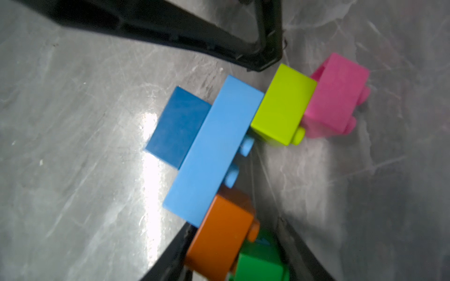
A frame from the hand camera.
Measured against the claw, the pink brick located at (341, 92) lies right.
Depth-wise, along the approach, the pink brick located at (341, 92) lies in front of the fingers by 7 millimeters.
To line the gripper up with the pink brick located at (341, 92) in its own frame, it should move 46 millimeters right and 73 millimeters up.
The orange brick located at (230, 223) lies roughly 34 millimeters from the fingertips.
